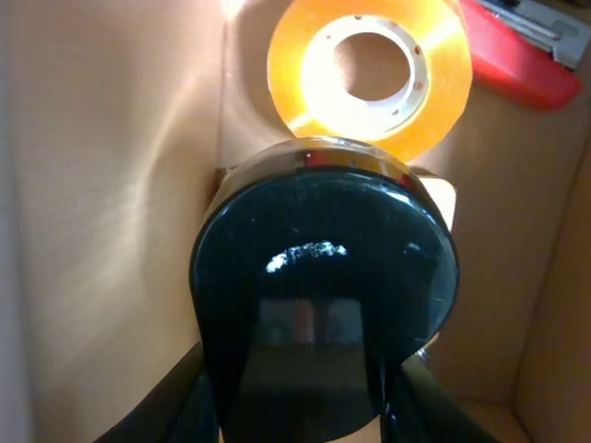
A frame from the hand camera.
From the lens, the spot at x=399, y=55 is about 128 mm away.
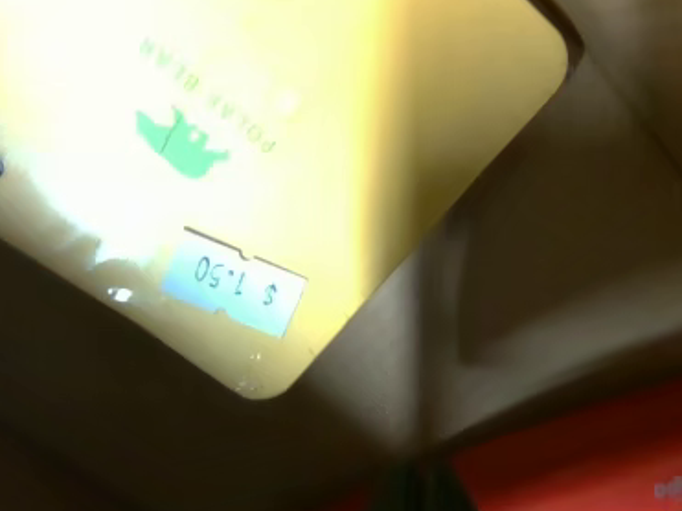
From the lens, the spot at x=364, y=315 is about 116 mm away.
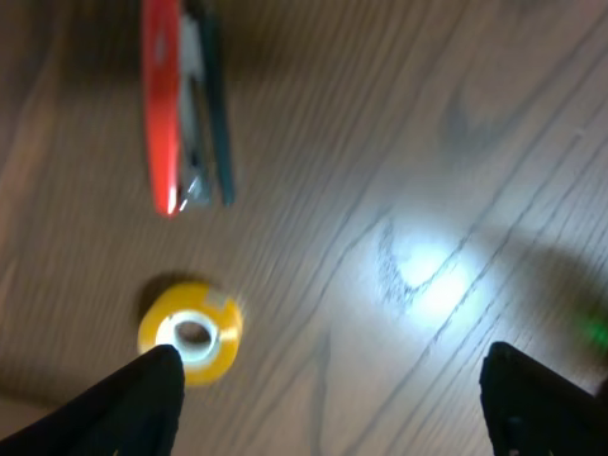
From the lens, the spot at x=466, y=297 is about 249 mm away.
